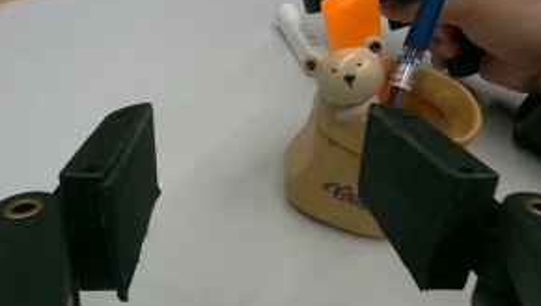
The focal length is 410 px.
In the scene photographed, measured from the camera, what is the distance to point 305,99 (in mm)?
323

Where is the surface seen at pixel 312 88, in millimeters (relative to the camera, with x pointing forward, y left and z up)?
(335, -33, 53)

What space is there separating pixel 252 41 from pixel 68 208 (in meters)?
0.325

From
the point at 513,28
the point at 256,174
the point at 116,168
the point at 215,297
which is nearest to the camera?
the point at 116,168

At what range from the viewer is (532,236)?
0.068 m

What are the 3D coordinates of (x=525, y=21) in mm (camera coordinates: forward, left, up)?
(279, -164, 86)

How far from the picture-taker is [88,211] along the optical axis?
7.2 centimetres

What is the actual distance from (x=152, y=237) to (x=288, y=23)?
243 millimetres

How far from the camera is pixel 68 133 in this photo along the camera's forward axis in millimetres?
255

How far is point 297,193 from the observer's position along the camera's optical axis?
23.0cm

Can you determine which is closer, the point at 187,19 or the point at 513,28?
the point at 513,28

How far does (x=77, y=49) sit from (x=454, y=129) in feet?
0.951

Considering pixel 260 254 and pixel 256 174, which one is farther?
pixel 256 174

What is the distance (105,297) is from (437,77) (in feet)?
0.667

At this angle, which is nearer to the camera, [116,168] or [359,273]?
[116,168]

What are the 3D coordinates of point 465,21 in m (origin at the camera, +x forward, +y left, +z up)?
(0.287, -0.131, 0.089)

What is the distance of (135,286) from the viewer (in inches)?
7.51

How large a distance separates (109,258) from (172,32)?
1.070 feet

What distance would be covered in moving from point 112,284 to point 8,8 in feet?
1.277

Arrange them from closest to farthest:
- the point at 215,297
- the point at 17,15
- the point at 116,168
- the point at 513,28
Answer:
the point at 116,168 → the point at 215,297 → the point at 513,28 → the point at 17,15

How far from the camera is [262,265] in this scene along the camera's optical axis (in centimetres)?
21.1

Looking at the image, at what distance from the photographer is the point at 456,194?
3.09 inches

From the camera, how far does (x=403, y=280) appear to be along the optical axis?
0.721 ft
